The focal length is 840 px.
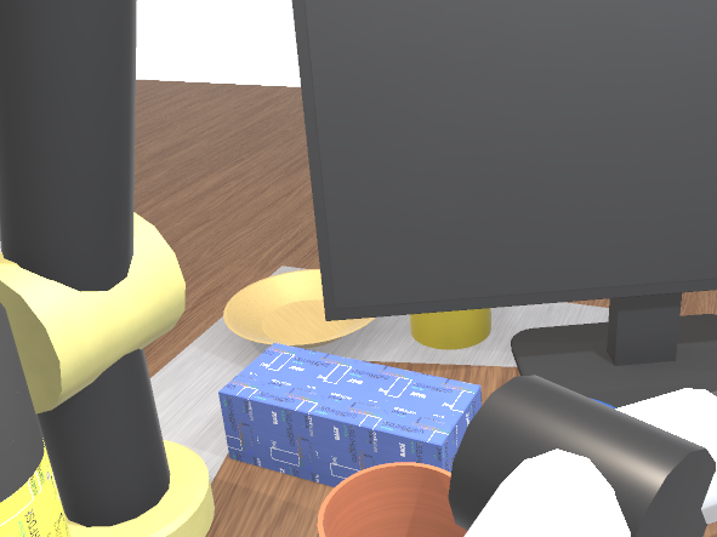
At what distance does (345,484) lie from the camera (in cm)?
50.6

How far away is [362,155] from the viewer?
0.633 metres

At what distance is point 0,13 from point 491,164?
0.357 metres

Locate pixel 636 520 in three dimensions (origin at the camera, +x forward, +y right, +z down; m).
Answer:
(0.297, 0.099, 0.090)

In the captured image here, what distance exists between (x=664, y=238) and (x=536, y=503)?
43.8 cm

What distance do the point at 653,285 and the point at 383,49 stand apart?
0.975ft

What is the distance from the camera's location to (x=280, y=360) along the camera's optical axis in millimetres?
681

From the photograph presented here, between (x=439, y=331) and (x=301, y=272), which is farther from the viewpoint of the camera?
(x=301, y=272)

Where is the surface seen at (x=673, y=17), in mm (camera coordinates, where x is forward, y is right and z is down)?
(592, 228, -182)

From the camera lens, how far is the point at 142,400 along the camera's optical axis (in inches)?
21.90

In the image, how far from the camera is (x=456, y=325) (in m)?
0.786

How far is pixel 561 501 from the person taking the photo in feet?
0.942

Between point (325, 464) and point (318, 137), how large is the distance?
9.55 inches

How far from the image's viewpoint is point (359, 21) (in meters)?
0.591

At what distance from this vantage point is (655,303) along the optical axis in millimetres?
704

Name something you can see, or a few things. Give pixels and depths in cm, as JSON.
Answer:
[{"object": "monitor", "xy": [626, 138], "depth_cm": 63.1}, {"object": "box", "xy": [341, 415], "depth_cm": 60.7}, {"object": "plate", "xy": [286, 312], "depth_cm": 88.4}]

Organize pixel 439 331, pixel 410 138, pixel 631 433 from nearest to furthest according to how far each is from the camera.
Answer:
pixel 631 433
pixel 410 138
pixel 439 331
